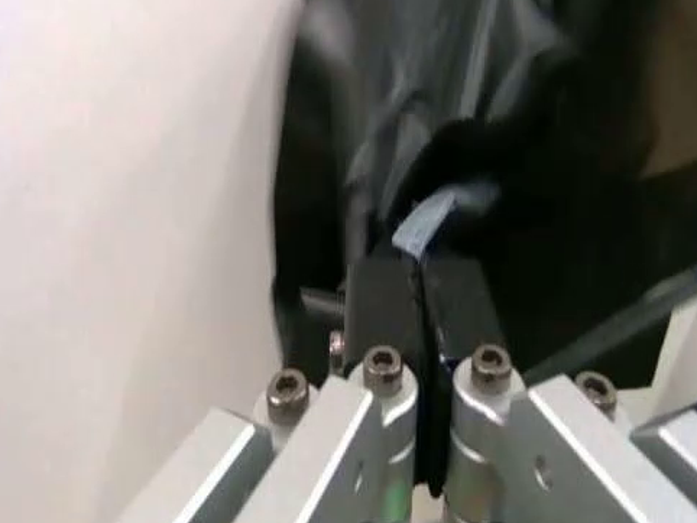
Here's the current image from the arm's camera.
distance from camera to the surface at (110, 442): 13.7 inches
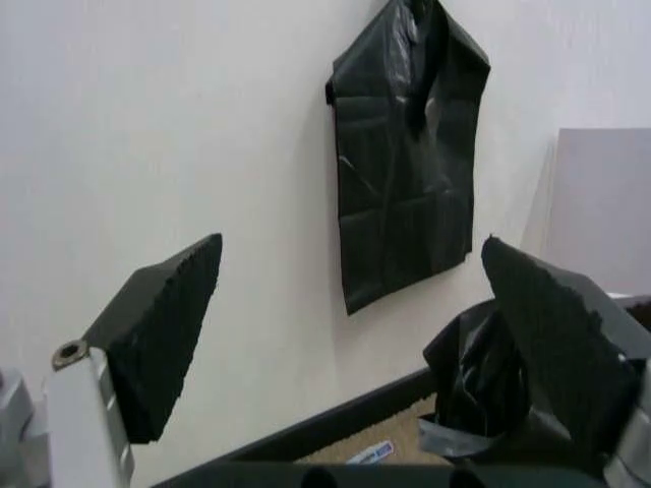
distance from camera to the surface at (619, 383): 2.8 inches
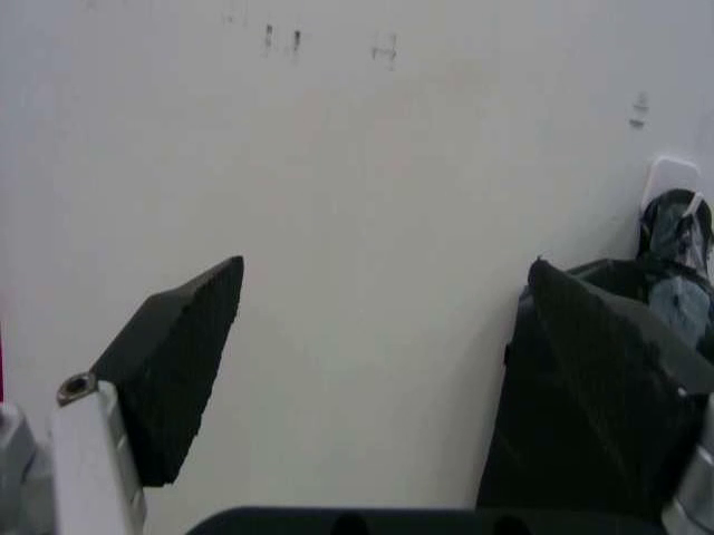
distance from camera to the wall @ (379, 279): 16.8 inches
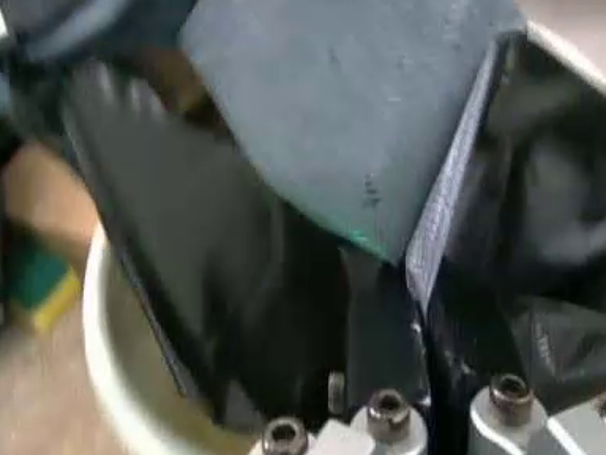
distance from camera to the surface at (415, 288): 4.9 inches
